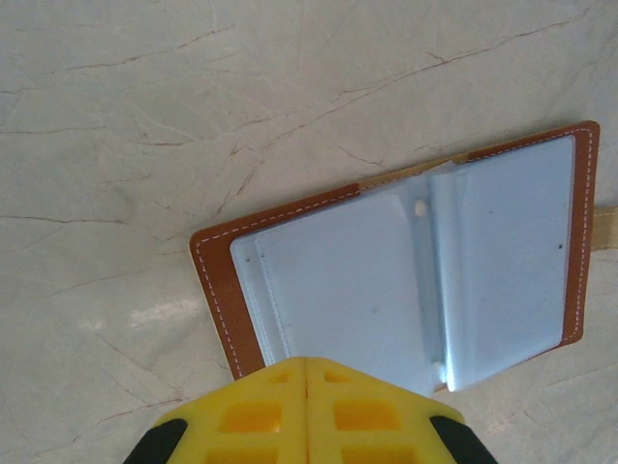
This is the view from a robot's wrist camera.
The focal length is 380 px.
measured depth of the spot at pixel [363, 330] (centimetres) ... 13.7
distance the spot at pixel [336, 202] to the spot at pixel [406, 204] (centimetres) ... 2.3
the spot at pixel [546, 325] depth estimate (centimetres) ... 17.0
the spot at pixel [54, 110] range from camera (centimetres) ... 9.8
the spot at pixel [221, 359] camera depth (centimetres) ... 13.5
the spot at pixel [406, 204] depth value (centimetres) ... 12.7
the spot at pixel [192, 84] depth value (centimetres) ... 10.6
